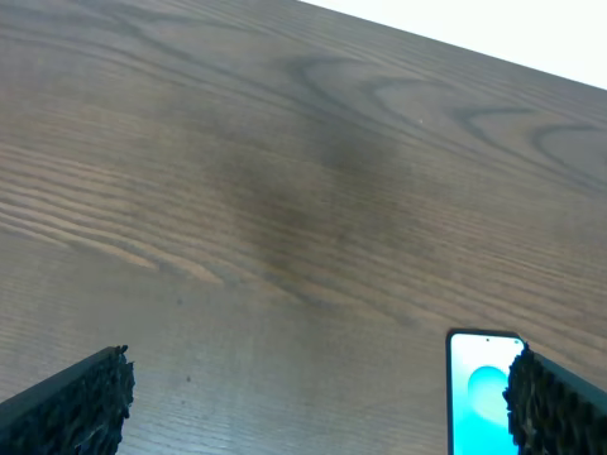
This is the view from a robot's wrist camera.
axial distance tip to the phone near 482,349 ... 9 inches
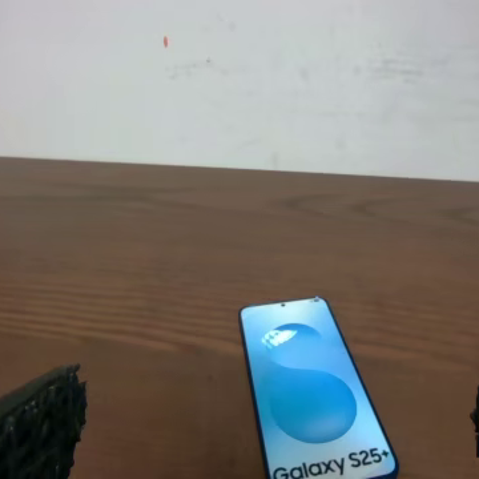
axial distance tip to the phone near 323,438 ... 4 inches
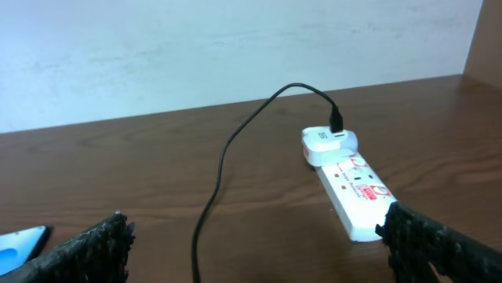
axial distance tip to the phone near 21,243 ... 6 inches
